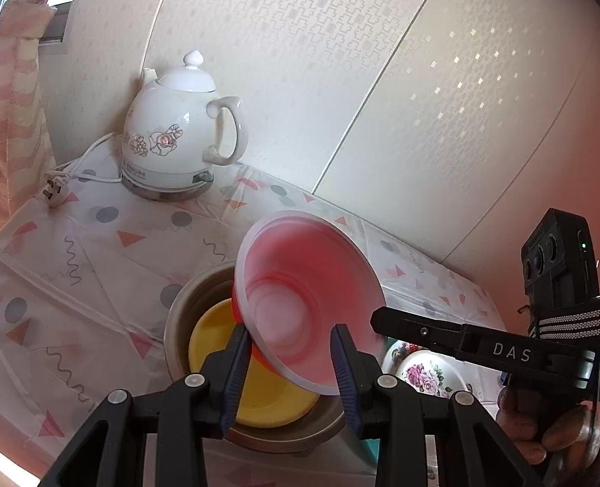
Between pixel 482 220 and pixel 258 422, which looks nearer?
pixel 258 422

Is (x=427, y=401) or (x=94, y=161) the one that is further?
(x=94, y=161)

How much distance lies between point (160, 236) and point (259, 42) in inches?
13.04

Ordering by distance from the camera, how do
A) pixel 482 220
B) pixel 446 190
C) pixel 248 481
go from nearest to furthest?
pixel 248 481 → pixel 446 190 → pixel 482 220

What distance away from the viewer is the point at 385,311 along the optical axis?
6.49 inches

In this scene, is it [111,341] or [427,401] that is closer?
[427,401]

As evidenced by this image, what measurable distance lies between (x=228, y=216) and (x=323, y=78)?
0.887 feet

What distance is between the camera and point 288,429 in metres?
0.17

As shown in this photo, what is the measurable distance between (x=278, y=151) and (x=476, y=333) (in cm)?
43.3

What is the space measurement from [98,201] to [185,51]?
0.28m

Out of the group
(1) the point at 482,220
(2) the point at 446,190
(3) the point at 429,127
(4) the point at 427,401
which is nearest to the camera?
(4) the point at 427,401

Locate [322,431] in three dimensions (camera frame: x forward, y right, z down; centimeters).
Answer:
(16.3, 1.8, 14.2)

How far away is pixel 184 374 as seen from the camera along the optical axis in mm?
154

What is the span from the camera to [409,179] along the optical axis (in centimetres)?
48.4

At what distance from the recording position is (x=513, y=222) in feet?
1.72

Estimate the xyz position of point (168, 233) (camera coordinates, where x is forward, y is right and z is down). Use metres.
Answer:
(0.291, -0.158, -0.014)

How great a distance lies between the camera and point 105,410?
0.05 metres

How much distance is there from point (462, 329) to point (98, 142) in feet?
1.79

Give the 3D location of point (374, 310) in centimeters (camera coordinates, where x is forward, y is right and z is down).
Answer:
(18.2, 5.4, 4.8)

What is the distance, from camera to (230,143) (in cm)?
44.7

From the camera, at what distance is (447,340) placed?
0.12 metres

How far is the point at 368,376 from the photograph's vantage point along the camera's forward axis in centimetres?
8.1

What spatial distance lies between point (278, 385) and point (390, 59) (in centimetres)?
47.7
